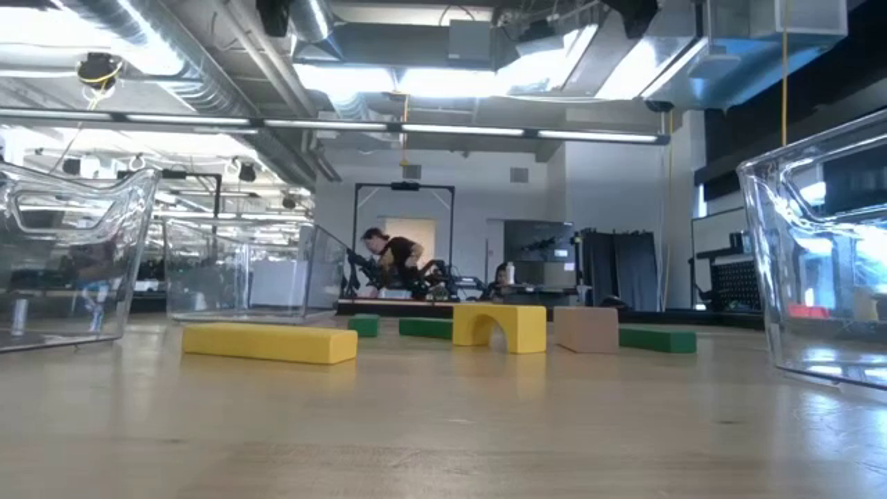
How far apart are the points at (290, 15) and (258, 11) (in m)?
0.035
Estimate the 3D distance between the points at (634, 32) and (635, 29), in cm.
0.4
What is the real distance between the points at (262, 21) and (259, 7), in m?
0.019
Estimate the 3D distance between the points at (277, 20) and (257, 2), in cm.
2.2
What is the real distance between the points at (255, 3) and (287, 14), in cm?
4.0
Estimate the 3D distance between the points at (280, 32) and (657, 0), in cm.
36.2
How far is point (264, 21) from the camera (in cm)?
43.0
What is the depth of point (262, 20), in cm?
43.0
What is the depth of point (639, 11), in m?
0.429
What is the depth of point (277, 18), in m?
0.425
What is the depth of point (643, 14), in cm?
42.9
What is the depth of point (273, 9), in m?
0.414
